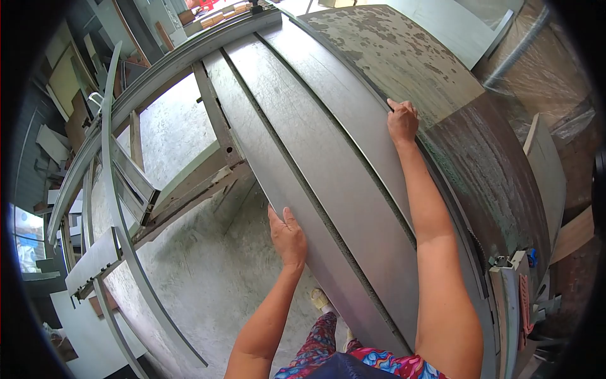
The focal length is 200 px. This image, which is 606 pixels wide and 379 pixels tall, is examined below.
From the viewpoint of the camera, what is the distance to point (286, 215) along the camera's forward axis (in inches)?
15.37

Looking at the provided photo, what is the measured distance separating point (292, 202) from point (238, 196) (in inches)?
36.26

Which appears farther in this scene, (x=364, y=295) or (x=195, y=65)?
(x=195, y=65)

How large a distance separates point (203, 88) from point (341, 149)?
1.512 feet

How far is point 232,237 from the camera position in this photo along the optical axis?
45.68 inches

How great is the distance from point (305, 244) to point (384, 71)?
1.754ft

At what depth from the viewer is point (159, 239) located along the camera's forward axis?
42.46 inches

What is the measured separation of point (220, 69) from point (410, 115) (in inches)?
22.41

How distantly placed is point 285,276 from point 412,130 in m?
0.399

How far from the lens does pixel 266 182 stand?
0.418 metres

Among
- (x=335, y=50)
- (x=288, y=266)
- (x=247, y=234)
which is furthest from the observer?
(x=247, y=234)

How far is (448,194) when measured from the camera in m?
0.393

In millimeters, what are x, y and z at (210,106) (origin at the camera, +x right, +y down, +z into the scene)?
(-280, -237, 464)

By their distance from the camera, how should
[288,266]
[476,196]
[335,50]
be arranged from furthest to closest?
1. [335,50]
2. [476,196]
3. [288,266]

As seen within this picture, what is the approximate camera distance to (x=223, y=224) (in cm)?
117.0

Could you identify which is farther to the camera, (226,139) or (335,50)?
(335,50)

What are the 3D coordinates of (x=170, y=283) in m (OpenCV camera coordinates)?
(-0.981, 0.655, 1.006)

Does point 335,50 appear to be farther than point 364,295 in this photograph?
Yes

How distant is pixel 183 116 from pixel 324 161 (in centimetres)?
150.5

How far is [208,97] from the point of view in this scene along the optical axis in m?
0.470

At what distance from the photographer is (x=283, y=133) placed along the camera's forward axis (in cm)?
44.3

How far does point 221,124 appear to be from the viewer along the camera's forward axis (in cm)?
45.1

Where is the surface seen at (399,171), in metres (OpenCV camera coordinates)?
(0.212, -0.045, 0.427)
